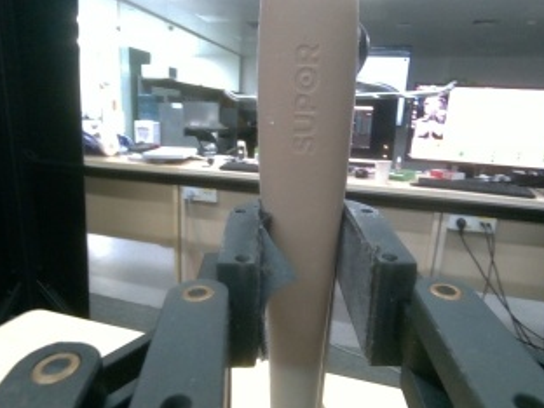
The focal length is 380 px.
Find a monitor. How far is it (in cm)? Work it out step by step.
Location: (478, 126)
Edge pixels: (485, 163), (487, 87)
Span in the image = √((487 - 485)² + (163 - 87)²) = 76 px
Actual span ≈ 33.0 cm
Distance = focal length × actual span / span in the image = 380 × 33.0 / 76 = 165.0 cm
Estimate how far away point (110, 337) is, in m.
0.623
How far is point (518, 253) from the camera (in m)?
1.407
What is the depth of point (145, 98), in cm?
327.7
